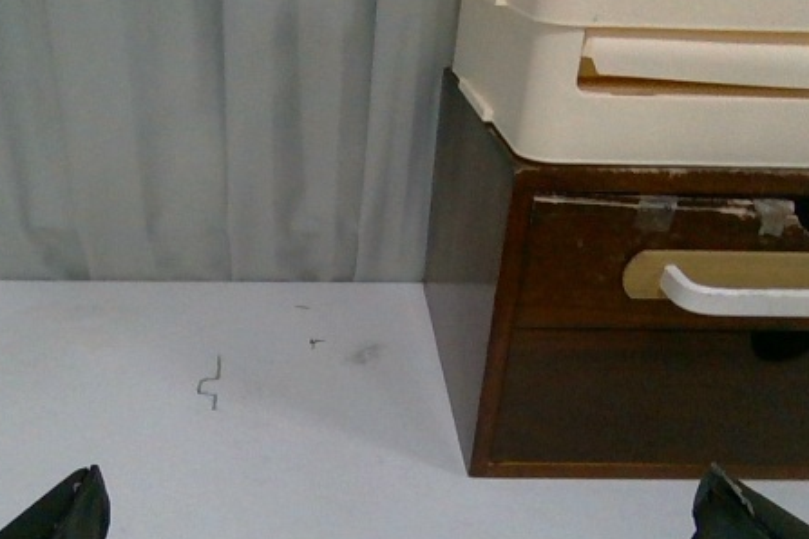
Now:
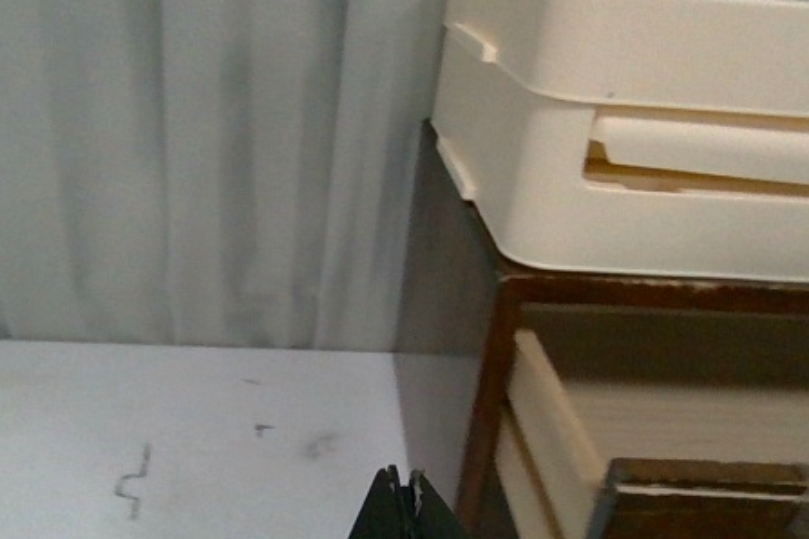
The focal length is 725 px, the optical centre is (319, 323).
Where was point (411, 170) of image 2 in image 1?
[437, 114]
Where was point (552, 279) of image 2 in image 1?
[556, 170]
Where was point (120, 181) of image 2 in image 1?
[186, 133]
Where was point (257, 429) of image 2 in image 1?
[311, 343]
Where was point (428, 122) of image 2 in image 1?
[449, 69]
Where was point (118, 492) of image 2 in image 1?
[198, 391]
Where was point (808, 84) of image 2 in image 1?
[751, 4]
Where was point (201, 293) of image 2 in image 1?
[256, 232]
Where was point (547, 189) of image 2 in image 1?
[550, 97]
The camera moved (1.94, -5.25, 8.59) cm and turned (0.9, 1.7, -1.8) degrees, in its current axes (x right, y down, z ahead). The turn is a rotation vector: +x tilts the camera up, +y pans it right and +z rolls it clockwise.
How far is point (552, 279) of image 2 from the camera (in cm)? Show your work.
In image 1: (556, 170)
Lens distortion: small
Corrected for the turn = (556, 170) rotated by (-0.9, -1.7, 1.8) degrees = (536, 190)
Disparity in y = 190 - 279 = -89 px
Pixels from centre = 190 - 323 = -133 px
Depth = (focal length · move down - pixels from centre · move ahead) / disparity = (725 · (-5.25) - (-133) · 8.59) / (-89) = (-3806.25 - (-1142.47)) / (-89) = -2663.78 / (-89) = 29.9 cm
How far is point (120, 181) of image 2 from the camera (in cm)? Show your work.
In image 1: (186, 133)
Lens distortion: small
Corrected for the turn = (186, 133) rotated by (-0.9, -1.7, 1.8) degrees = (170, 140)
Disparity in x = 170 - 120 = 50 px
Pixels from centre = 170 - 319 = -149 px
Depth = (focal length · move right - pixels from centre · move ahead) / disparity = (725 · 1.94 - (-149) · 8.59) / 50 = (1406.5 - (-1279.91)) / 50 = 2686.41 / 50 = 53.7 cm
